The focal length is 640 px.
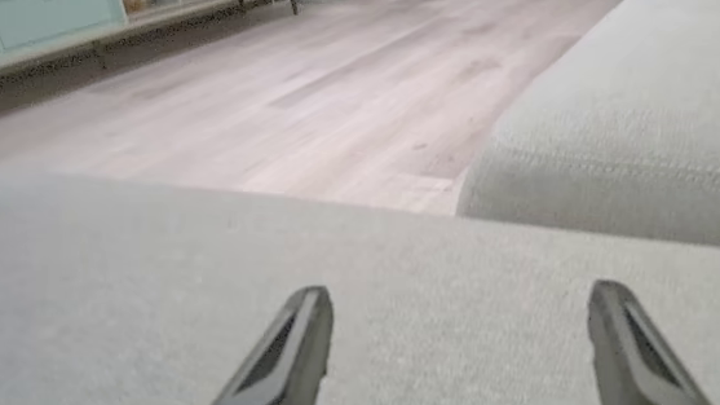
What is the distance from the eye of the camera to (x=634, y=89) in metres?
0.525

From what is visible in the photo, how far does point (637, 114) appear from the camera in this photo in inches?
19.38

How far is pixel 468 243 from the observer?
300 mm

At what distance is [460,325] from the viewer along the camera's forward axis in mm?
232

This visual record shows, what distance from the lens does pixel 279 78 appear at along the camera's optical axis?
83.05 inches

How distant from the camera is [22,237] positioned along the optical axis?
36.8cm

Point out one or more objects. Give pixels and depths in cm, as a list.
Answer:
- wooden floor (372, 73): 204.1 cm

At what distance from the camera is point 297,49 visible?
2.458 metres

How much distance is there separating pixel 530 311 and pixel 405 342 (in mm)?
51

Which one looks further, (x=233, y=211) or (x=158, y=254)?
(x=233, y=211)

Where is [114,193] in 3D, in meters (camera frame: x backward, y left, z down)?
(-0.423, 0.151, -0.004)

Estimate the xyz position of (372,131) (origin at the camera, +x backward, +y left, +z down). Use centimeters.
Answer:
(-157.8, -3.4, -17.1)

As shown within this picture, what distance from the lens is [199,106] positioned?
6.361ft

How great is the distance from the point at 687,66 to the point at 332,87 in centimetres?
147.4

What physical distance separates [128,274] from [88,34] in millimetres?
2141

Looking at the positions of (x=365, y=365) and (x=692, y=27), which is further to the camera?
(x=692, y=27)

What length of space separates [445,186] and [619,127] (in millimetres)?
754

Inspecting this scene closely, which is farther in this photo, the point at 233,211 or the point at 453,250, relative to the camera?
the point at 233,211
